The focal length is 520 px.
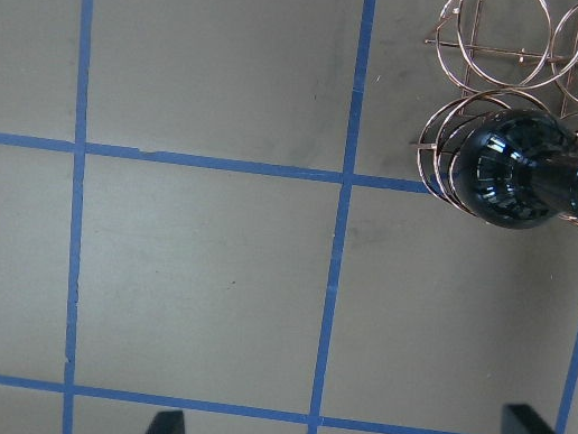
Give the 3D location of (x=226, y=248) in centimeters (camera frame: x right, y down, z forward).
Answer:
(-5.8, 2.9, 48.5)

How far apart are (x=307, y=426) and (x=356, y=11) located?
390 millimetres

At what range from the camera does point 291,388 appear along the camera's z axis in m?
0.503

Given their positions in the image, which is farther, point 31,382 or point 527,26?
point 31,382

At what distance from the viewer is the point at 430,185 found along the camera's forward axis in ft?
1.478

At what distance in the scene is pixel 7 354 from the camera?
0.517 meters

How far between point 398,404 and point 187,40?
0.390 m

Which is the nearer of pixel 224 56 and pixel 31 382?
pixel 224 56

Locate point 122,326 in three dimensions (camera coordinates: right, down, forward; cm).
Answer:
(-16.1, 10.6, 50.5)

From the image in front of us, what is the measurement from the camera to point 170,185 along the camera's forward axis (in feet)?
1.572

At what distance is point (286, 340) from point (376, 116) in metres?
0.226

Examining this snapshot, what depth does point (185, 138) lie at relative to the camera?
18.56 inches

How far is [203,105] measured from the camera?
0.466 meters

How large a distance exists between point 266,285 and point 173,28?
0.800 ft

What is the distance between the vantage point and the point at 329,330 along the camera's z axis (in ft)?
1.610

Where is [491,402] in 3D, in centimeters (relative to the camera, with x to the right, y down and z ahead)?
(19.5, 17.9, 49.1)

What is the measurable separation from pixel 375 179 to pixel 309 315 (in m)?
0.142

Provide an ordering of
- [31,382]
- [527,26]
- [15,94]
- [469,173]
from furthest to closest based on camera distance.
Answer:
[31,382], [15,94], [527,26], [469,173]

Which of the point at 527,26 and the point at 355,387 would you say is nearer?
the point at 527,26

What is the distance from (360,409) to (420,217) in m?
0.198

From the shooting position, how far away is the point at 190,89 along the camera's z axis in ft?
1.522

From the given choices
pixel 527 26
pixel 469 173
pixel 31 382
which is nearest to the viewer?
pixel 469 173

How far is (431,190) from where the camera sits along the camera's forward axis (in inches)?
17.06
